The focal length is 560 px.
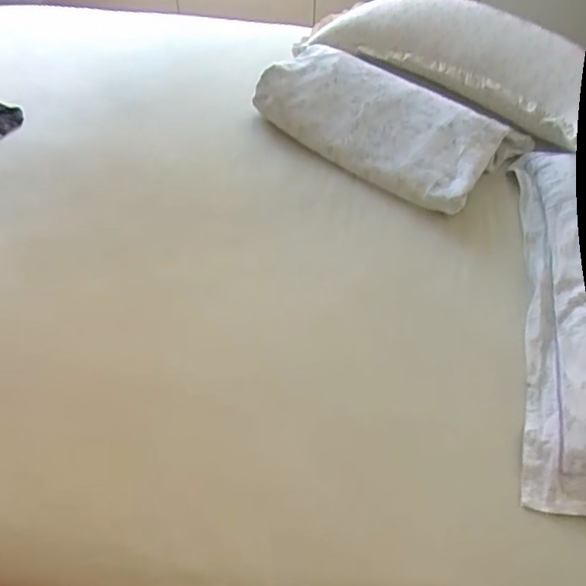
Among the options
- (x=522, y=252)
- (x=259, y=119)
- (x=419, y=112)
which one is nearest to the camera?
(x=522, y=252)

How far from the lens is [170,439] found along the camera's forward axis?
2.587 ft

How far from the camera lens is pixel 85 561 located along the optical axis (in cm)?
68.3

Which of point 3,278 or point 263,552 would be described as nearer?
point 263,552

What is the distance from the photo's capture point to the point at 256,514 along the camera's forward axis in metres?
0.71

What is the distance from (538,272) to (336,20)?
84.7 centimetres

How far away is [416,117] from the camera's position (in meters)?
1.15

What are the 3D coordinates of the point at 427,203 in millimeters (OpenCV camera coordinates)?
(255, -170, 1064)

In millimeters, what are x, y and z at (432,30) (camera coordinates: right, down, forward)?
(308, -578, 1233)

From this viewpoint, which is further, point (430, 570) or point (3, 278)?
point (3, 278)

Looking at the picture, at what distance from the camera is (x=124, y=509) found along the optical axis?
71.2 centimetres

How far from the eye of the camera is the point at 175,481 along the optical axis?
2.429 ft

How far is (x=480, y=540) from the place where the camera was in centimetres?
69.4

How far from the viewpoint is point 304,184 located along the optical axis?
3.969 ft

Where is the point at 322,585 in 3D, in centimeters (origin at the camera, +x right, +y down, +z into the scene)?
(3.5, 34.8, 66.5)

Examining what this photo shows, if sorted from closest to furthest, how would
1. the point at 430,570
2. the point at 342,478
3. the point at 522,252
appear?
the point at 430,570 < the point at 342,478 < the point at 522,252

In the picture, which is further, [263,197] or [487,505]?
[263,197]

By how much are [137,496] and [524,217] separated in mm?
840

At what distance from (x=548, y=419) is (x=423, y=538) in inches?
9.72

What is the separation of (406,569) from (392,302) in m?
0.42

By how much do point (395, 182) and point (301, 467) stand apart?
598mm

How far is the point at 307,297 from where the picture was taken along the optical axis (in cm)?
101.9

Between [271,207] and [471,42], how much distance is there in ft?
1.95
